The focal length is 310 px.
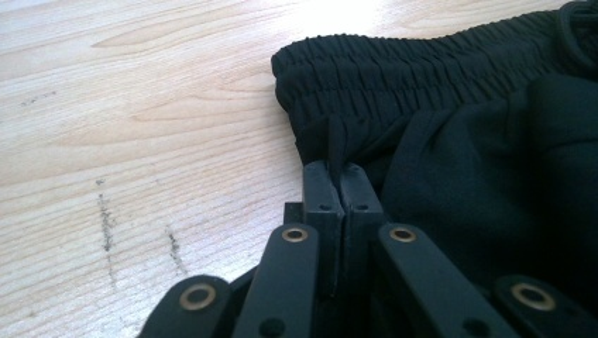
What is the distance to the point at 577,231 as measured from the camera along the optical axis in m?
0.087

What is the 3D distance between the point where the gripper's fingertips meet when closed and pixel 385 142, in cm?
3.0

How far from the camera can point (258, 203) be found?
11.9cm

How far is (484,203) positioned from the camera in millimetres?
99

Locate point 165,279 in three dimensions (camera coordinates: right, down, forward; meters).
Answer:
(-0.046, 0.038, 0.104)

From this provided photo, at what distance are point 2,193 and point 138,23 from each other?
106 mm

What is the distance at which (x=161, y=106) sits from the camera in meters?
0.140

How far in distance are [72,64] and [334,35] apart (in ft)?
0.427

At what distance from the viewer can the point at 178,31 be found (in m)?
0.165

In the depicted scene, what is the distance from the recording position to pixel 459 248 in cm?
9.4

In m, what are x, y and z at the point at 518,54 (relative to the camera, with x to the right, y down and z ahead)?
(0.111, -0.058, 0.154)

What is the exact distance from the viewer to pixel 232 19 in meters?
0.171

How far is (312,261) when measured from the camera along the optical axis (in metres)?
0.062

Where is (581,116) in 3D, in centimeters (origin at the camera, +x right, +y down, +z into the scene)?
(9.5, -1.8, 10.2)

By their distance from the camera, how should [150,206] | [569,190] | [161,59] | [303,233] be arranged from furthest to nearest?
[161,59] > [150,206] > [569,190] > [303,233]

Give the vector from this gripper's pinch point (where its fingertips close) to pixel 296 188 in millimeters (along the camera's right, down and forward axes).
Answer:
(-11, 0, 9)

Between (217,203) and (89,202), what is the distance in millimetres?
49

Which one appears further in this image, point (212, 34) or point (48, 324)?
point (212, 34)

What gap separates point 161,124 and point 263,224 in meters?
0.065

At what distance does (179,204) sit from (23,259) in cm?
5.4

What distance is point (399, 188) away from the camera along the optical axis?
0.328 feet

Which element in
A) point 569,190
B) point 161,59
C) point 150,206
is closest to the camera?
point 569,190

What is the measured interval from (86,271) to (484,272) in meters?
0.130

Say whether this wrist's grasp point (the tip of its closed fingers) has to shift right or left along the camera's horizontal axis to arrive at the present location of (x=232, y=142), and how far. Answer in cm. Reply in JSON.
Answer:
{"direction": "left", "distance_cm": 3.9}

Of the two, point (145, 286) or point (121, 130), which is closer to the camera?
point (145, 286)

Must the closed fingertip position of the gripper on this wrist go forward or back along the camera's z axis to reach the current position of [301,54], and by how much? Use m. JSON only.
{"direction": "forward", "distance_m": 0.025}

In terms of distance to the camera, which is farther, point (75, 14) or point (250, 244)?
point (75, 14)
